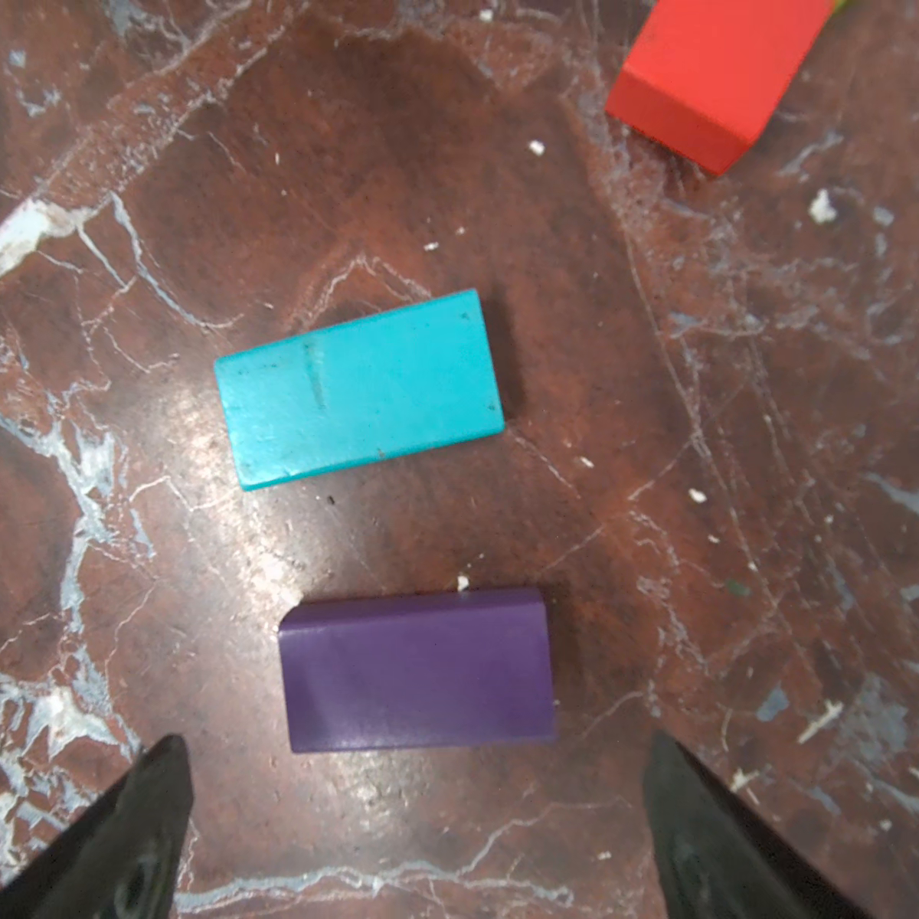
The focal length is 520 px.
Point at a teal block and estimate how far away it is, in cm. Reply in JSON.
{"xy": [360, 387], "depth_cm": 11.3}
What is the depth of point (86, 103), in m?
0.13
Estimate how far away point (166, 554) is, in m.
0.14
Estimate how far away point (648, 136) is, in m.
0.12
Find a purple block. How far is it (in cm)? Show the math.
Pixel: (413, 672)
Edges: (282, 680), (551, 663)
Size in the image = sqrt((551 - 282)^2 + (680 - 663)^2) = 270 px
Physical size ≈ 6.0 cm
Depth = focal length * physical size / size in the image = 520 * 6.0 / 270 = 11.6 cm
